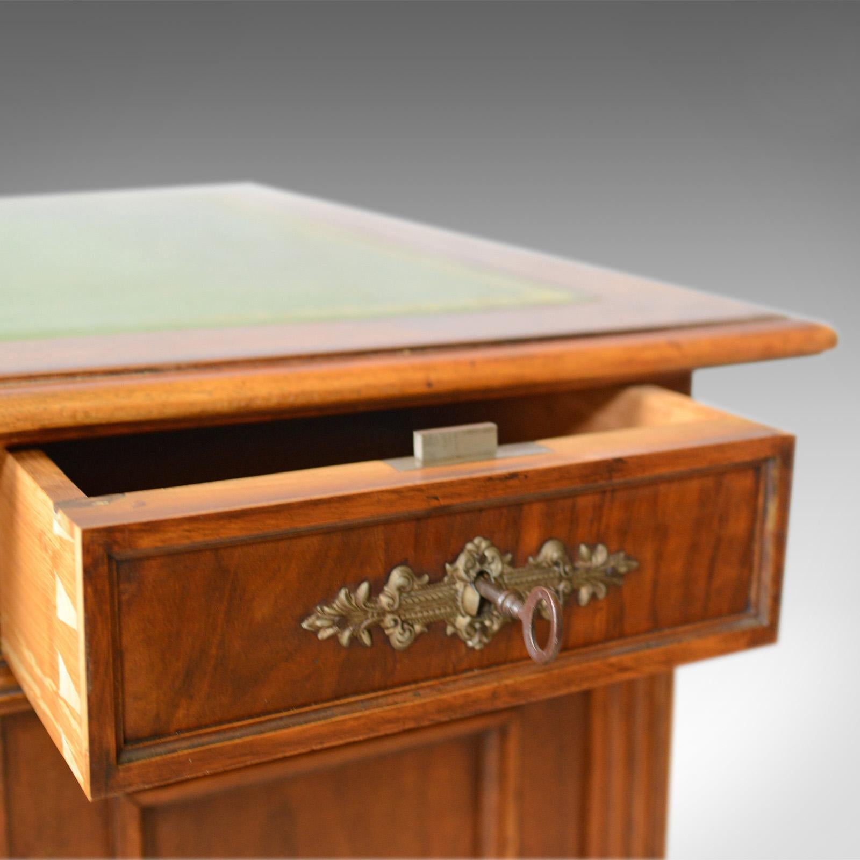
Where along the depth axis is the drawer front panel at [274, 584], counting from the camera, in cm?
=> 72.1cm.
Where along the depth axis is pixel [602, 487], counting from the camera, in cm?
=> 77.2cm.
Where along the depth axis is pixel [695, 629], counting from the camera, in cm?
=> 82.1cm.
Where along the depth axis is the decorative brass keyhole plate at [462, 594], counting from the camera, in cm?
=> 75.8cm.
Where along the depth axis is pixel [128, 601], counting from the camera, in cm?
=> 69.4cm.
